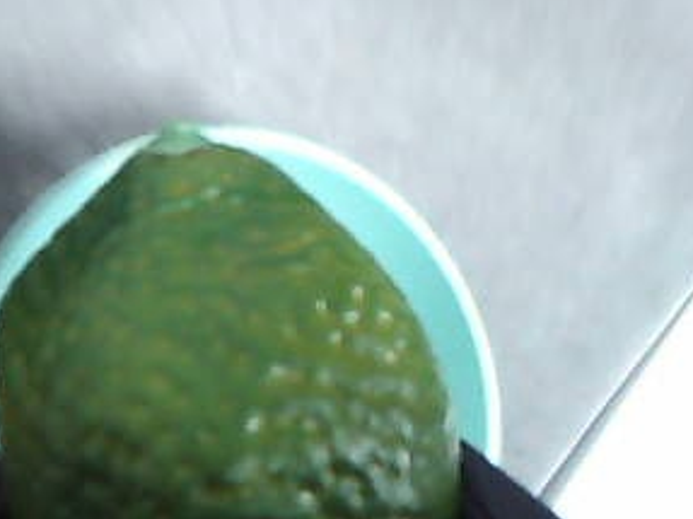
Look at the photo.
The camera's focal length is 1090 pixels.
Does the spot at 90,481 or the spot at 544,54 sit farther from the camera?
spot at 544,54
Is the avocado near 228,455 more remote from the camera than the spot at 546,102? Write 1 for yes and 0 for no.
0
Looking at this photo, what's the depth of the spot at 600,517? Report lengths in mm. Roughly is fine. Leave out the unit.
330
Checking: how far is the spot at 370,382 from my camera right now? Report lengths in mm. Roughly is fine. Leave out the unit.
97
